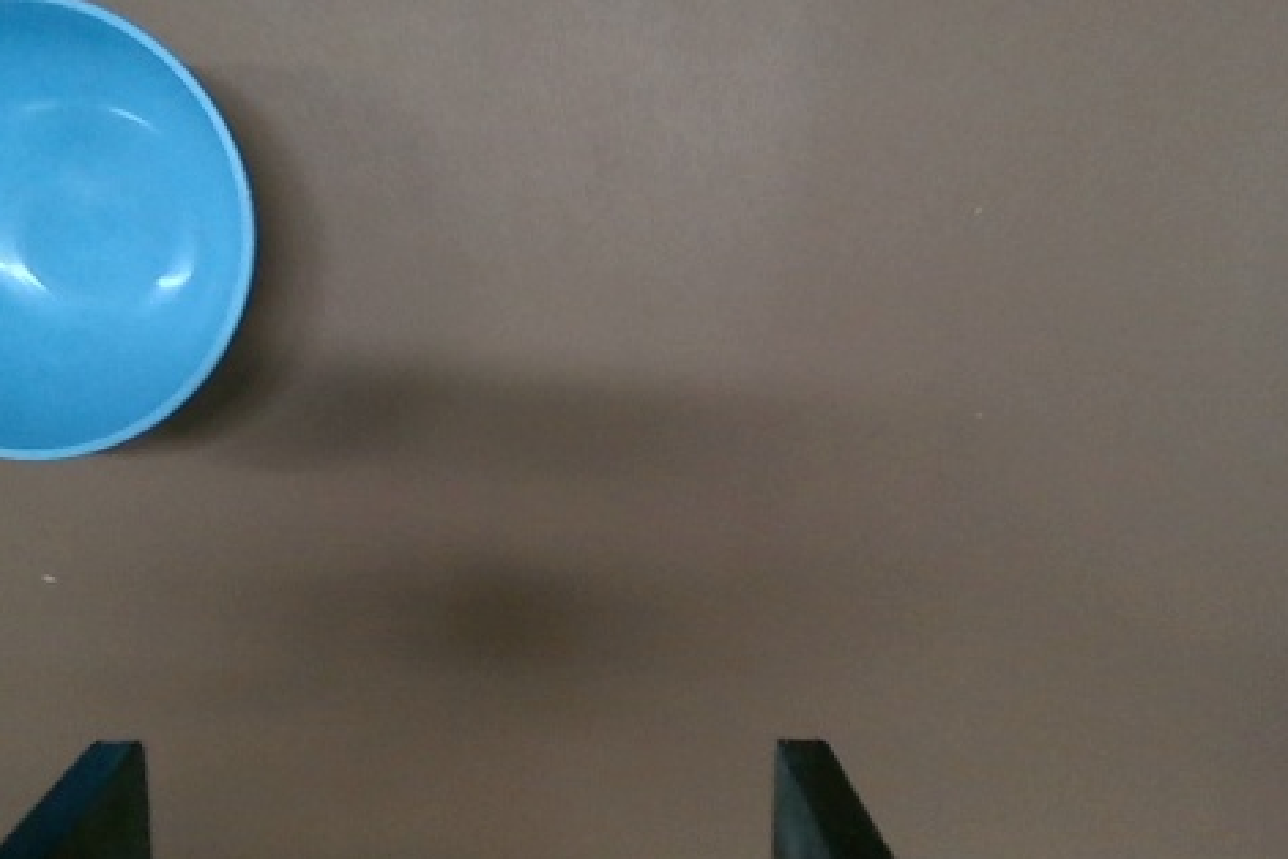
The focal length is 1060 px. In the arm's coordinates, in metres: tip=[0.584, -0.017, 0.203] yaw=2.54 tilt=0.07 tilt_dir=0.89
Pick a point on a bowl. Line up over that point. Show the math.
Bowl: at (17, 222)
Where the gripper would land: (504, 448)
Offset right in the picture ≈ -0.155 m
Offset up in the picture ≈ 0.082 m
Picture right, in the arm's axes = (cos(yaw), sin(yaw)) = (cos(2.54), sin(2.54)) = (-0.824, 0.566)
Picture up, in the arm's axes = (-sin(yaw), cos(yaw)) = (-0.566, -0.824)
Move = offset right × picture right + offset up × picture up = -0.155 × (-0.824, 0.566) + 0.082 × (-0.566, -0.824) = (0.081, -0.155) m
New position = tip + move = (0.584, -0.017) + (0.081, -0.155) = (0.665, -0.172) m
Distance to move = √(0.081² + (-0.155)²) = 0.175 m
Already lined up (within 0.02 m)? 0.175 ≥ 0.02, so no
